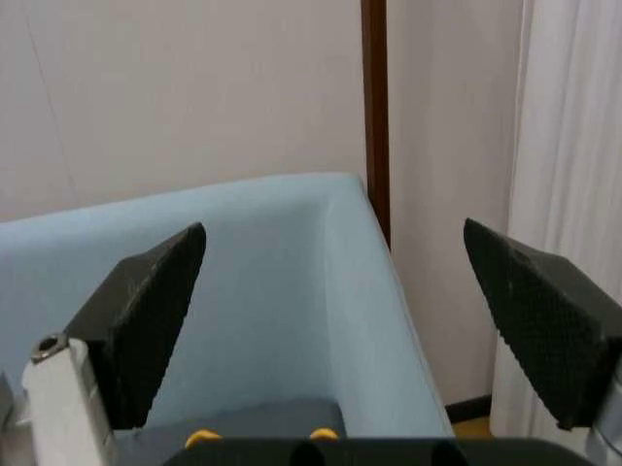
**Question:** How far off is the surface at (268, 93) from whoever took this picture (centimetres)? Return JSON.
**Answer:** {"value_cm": 74.0}

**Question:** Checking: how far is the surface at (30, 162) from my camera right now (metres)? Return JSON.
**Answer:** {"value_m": 0.750}

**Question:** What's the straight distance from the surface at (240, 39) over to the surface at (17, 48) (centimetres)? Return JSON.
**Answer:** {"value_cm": 48.4}

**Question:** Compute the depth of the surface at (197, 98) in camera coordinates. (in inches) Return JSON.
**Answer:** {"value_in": 28.7}

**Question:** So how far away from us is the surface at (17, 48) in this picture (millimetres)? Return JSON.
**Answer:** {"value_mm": 689}

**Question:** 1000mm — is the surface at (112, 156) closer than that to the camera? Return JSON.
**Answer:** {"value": true}

